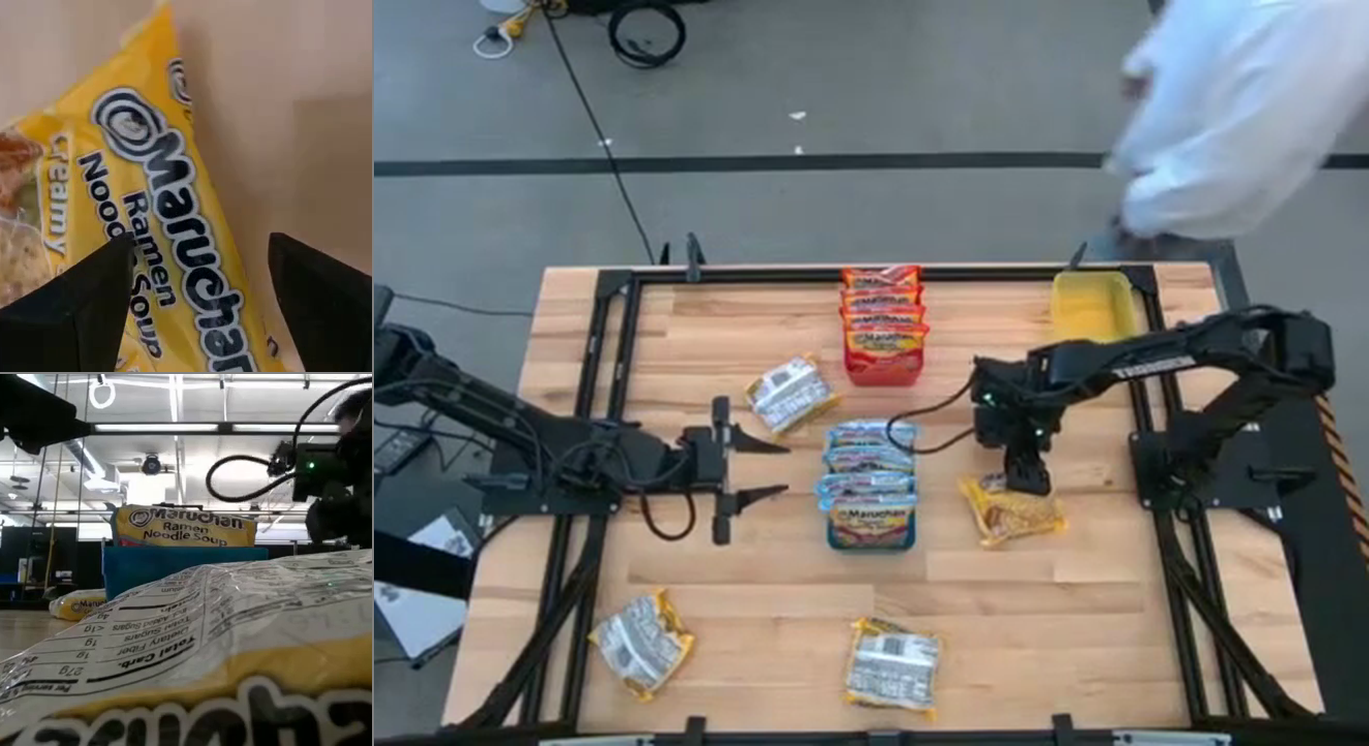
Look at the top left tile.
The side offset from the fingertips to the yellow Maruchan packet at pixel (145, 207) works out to 2cm to the left.
